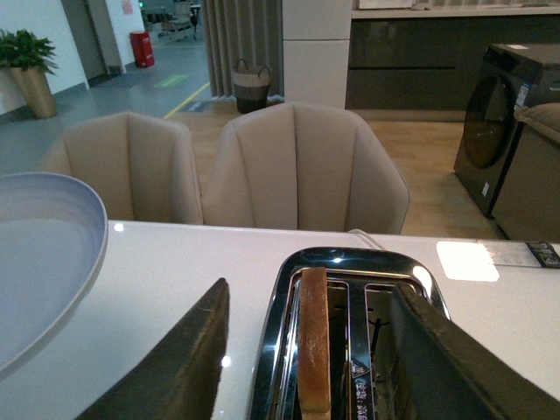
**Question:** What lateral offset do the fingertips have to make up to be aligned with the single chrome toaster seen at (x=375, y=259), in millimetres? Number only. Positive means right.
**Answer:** +87

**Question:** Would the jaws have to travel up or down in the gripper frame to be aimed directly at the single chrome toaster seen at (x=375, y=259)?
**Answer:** down

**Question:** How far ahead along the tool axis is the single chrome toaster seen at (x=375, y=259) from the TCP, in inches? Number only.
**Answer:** 8.0

